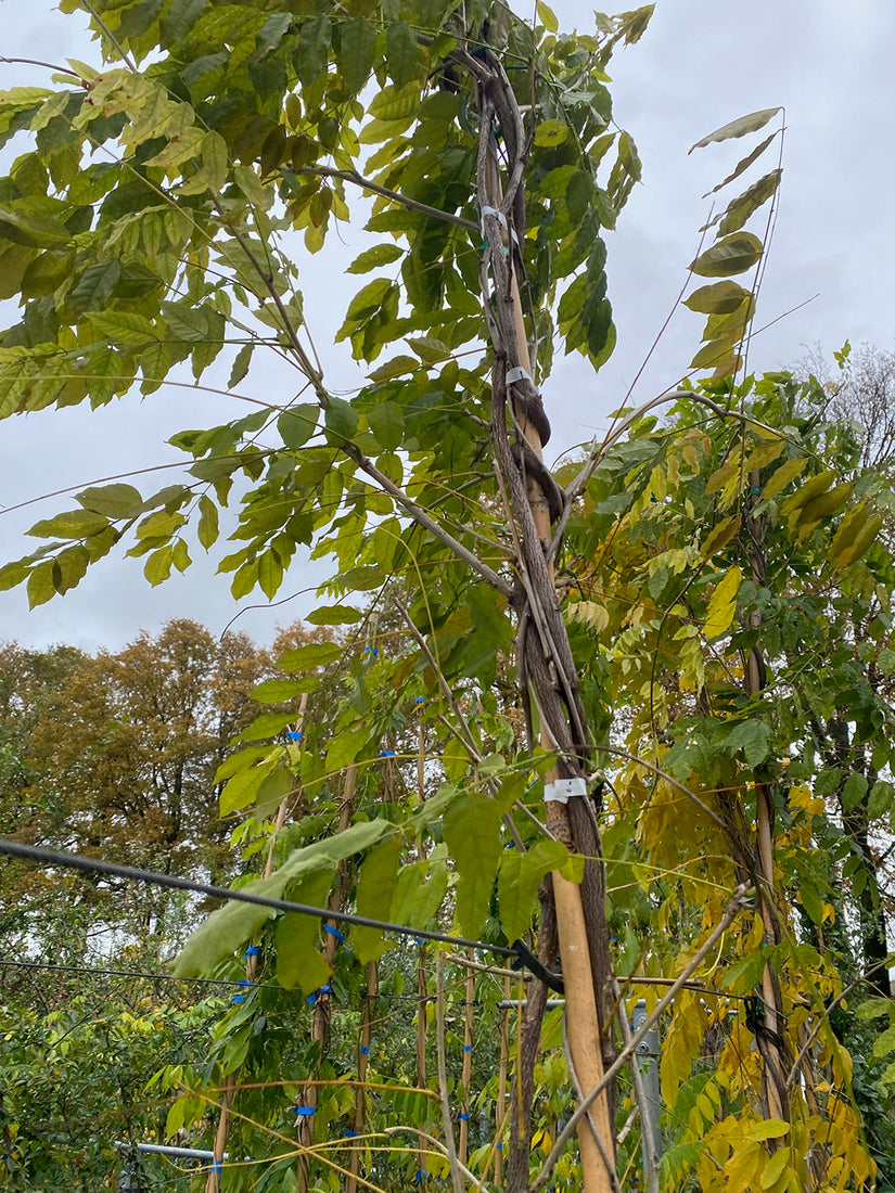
The real-world distance between the yellow leaf at pixel (724,604) and the drooping leaf at pixel (738,127) is approximately 43.4 centimetres.
Taking depth into account, the thin branch at pixel (390,194) and the vertical wooden stake at pixel (467,1060) are 150.5 centimetres apart.
The camera sees the vertical wooden stake at pixel (467,1060) at a depth of 190.6 centimetres.
The Euclidean distance from point (458,263) to point (583,1011) measures 74.9 centimetres.
Between the thin branch at pixel (390,194) and the drooping leaf at pixel (738,127), the one more in the foreground is the drooping leaf.
As the crow flies, point (8,263) to point (576,24) is 76.8 centimetres.
